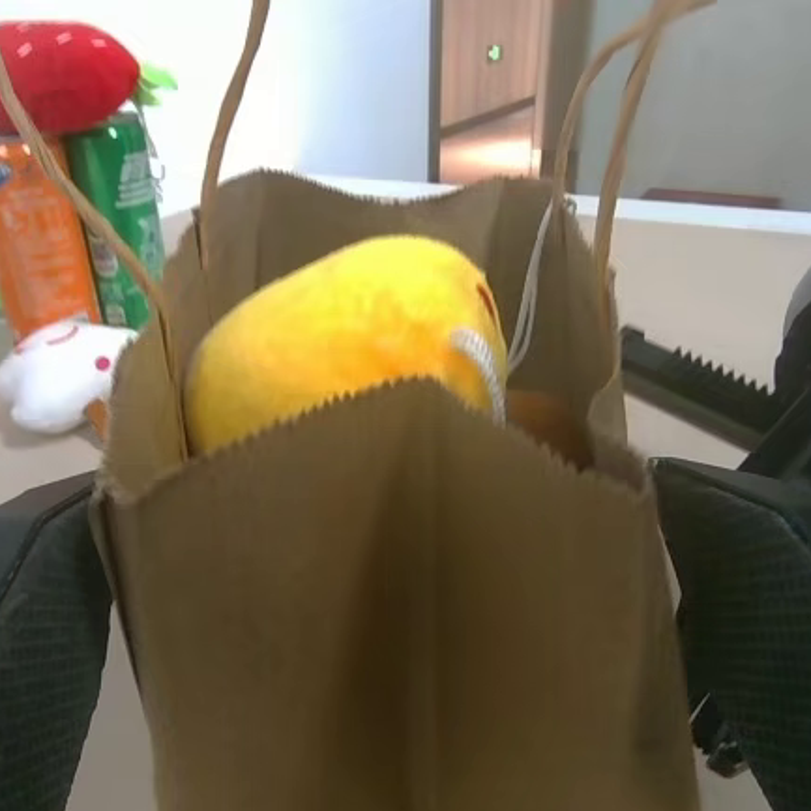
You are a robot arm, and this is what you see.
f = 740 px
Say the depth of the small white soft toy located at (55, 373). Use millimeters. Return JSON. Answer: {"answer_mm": 377}
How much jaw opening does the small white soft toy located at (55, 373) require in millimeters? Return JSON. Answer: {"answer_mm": 74}
